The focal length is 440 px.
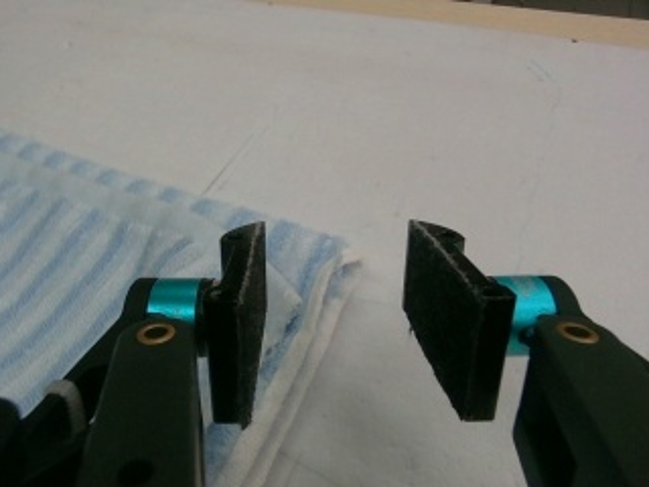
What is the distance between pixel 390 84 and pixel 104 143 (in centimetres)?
15.9

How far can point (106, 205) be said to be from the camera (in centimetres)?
20.1

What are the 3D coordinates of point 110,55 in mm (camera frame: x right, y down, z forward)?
(-146, -129, 290)

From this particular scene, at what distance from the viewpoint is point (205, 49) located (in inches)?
11.19

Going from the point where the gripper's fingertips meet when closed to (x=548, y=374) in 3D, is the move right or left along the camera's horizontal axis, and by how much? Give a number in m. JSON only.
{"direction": "right", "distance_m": 0.032}

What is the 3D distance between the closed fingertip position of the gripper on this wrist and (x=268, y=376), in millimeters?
54

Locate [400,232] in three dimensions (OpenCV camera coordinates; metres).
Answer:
(0.030, -0.005, 0.181)

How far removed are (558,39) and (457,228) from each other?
0.16 metres

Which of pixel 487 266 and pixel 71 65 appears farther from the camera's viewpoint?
pixel 71 65

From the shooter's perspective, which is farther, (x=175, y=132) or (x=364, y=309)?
(x=175, y=132)

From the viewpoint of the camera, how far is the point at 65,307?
0.549 feet

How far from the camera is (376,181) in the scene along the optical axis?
0.20 metres

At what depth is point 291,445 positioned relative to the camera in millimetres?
133

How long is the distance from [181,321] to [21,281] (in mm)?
149

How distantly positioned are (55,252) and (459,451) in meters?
0.17

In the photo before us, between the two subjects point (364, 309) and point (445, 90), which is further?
point (445, 90)

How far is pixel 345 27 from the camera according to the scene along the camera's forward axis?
0.29m

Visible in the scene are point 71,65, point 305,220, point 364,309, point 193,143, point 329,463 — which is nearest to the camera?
point 329,463

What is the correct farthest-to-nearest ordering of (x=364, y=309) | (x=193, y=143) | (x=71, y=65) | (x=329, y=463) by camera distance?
1. (x=71, y=65)
2. (x=193, y=143)
3. (x=364, y=309)
4. (x=329, y=463)

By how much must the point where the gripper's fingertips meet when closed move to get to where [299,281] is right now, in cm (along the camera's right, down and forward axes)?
(-1.0, 0.8, 5.6)

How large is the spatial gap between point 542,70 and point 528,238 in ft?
0.39

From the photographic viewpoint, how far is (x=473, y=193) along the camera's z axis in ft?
0.62

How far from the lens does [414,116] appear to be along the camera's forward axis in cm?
22.5

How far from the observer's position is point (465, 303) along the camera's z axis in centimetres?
7.7

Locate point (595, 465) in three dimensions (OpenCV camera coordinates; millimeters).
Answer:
(32, 26, 55)

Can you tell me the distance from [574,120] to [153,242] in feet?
0.66

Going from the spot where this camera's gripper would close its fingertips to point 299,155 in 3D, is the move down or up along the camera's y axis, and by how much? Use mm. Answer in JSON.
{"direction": "up", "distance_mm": 49}
